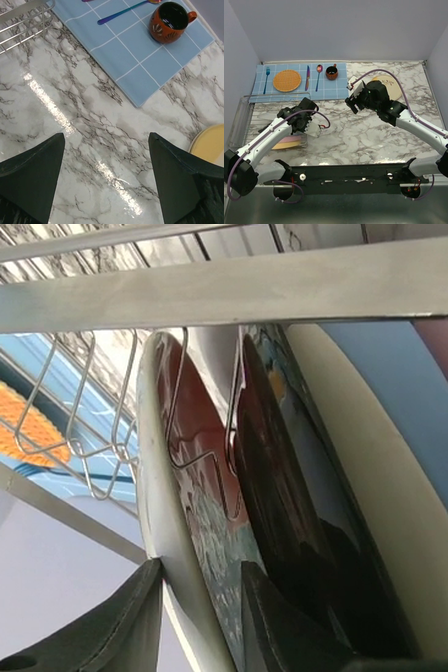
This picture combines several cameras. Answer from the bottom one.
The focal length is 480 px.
How far to the left or right of where the gripper is pointing is the floral plate at 196,501?

2 mm to the left.

How much further along its pointing direction must the tool tip go to reach the level of the floral plate at 196,501?

17 mm.

